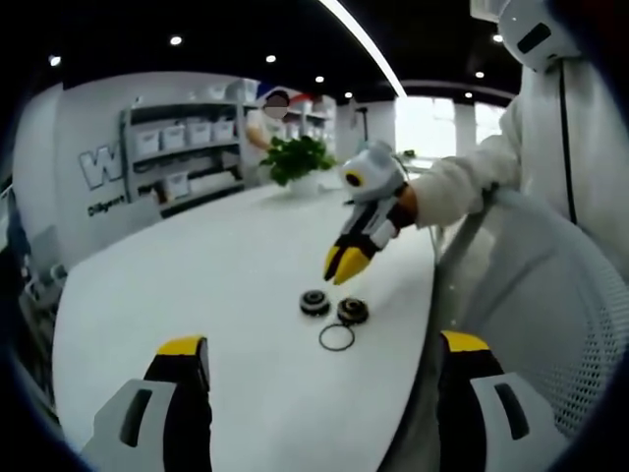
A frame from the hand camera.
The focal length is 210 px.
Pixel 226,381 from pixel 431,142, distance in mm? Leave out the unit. 5500
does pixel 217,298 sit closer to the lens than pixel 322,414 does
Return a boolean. false
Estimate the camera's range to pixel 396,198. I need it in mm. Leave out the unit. 254
